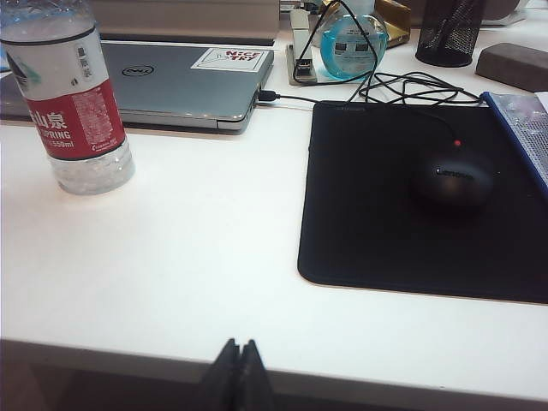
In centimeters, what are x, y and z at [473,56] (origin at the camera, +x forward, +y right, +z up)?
(61.6, 30.7, 23.3)

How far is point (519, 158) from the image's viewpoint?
36.7cm

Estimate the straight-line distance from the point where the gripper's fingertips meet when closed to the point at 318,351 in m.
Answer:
0.133

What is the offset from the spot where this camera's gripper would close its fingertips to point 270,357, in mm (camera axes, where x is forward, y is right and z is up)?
(119, 4, -47)

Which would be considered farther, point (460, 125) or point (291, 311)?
point (460, 125)

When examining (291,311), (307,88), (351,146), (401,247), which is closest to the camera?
(291,311)

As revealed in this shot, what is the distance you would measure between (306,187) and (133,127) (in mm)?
217

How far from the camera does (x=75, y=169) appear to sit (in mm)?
315

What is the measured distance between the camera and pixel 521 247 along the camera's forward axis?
276 millimetres

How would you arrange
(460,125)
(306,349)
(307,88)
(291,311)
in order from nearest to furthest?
(306,349) → (291,311) → (460,125) → (307,88)

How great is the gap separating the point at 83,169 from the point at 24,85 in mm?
72

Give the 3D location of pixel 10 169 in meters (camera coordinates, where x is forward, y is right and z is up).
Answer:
(0.365, -0.251, 0.033)

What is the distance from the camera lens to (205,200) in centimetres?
32.6

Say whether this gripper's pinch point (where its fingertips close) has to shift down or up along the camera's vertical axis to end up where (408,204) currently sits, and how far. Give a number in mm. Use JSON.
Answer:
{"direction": "up", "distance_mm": 37}

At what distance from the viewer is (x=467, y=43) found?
57.7 cm

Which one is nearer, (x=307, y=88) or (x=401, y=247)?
(x=401, y=247)

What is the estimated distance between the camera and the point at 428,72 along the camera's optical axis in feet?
1.844

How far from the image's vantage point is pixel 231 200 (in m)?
0.326

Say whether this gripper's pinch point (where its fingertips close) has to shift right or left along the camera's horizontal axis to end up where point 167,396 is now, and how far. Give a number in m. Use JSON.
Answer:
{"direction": "left", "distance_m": 0.057}

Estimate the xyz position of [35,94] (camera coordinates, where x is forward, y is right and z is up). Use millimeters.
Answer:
(275, -171, 77)

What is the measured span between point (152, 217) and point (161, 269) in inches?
2.28

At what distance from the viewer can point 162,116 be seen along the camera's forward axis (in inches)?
16.26

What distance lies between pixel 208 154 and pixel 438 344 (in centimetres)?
26.2

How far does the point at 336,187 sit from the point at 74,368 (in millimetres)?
227

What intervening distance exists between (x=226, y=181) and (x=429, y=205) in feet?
0.565

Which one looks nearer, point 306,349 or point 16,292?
point 306,349

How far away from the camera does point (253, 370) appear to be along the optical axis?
85 millimetres
